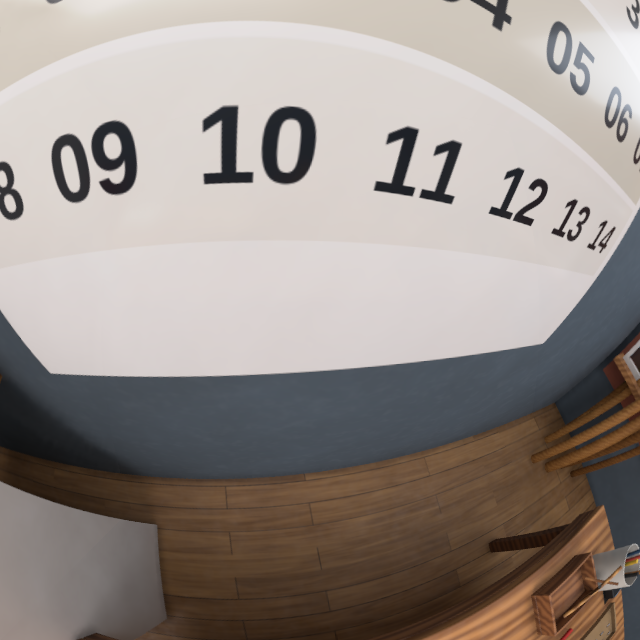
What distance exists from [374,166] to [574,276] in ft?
1.356

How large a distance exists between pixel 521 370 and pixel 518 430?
48.36 inches

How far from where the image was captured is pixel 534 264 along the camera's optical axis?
0.944 ft

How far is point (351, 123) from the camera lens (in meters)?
0.154

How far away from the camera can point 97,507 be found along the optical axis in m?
0.892

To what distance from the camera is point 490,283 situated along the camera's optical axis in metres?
0.301

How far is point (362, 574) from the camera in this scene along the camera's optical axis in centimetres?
93.5

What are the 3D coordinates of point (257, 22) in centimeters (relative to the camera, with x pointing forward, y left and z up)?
(9.2, 3.6, 17.3)

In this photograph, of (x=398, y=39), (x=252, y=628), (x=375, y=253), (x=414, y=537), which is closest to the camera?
(x=398, y=39)

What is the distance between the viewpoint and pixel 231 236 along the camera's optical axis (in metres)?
0.205

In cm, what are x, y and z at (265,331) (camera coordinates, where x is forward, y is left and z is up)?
(29.6, 5.9, -1.2)

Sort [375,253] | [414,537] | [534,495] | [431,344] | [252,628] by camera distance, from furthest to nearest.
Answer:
[534,495] → [414,537] → [252,628] → [431,344] → [375,253]

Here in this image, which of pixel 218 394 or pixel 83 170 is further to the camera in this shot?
pixel 218 394

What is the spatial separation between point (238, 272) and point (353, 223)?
106mm

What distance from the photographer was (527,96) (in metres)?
0.132

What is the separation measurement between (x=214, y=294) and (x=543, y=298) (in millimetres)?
474

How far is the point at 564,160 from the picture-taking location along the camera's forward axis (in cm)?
17.6

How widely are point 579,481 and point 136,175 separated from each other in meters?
2.793

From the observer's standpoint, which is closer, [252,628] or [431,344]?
[431,344]

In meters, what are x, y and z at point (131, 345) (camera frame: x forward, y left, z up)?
(0.274, 0.220, -0.030)

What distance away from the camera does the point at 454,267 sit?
271 mm

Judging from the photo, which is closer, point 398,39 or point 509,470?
point 398,39
